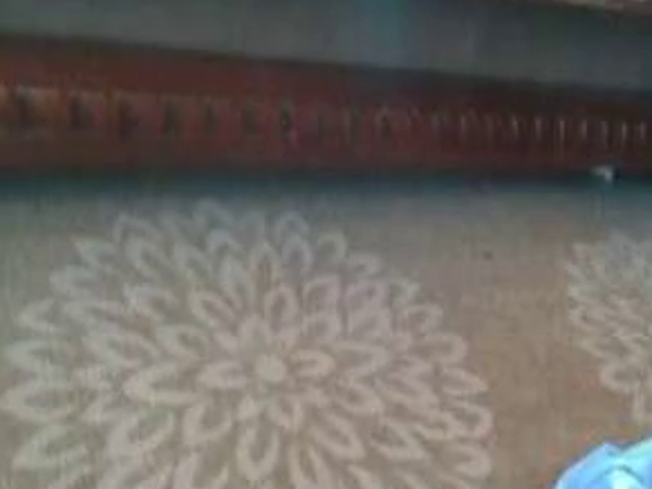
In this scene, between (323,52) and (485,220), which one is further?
(485,220)

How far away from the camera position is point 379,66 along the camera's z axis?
80.2 centimetres

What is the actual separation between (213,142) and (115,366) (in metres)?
0.194

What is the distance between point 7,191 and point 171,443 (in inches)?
12.20

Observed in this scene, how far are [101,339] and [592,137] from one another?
661 millimetres

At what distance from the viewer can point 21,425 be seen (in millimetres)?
592

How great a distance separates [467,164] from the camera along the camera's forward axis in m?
0.892

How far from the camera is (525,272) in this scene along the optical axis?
927 millimetres

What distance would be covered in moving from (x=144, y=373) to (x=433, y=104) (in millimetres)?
394

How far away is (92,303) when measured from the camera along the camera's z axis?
70.5 cm

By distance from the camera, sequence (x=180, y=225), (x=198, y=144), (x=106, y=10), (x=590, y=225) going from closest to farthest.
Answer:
(x=106, y=10) → (x=198, y=144) → (x=180, y=225) → (x=590, y=225)

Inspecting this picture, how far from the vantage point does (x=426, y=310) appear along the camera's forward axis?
0.820 metres

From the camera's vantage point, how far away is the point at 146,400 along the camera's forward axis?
25.05 inches

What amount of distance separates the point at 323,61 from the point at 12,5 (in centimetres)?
29.1

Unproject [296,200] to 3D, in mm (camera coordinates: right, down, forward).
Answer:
(-33, -39, 914)

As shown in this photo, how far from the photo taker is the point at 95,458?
583 mm

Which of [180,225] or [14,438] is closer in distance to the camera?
[14,438]

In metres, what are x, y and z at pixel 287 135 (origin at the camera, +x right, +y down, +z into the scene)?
(-0.037, -0.084, 0.776)

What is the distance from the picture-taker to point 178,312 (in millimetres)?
722

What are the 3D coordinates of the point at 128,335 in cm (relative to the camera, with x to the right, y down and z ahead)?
(-17.8, 6.3, 68.7)

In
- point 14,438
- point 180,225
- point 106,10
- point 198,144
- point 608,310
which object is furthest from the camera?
point 608,310

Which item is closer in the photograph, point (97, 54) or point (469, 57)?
point (97, 54)

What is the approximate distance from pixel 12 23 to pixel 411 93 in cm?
39.9
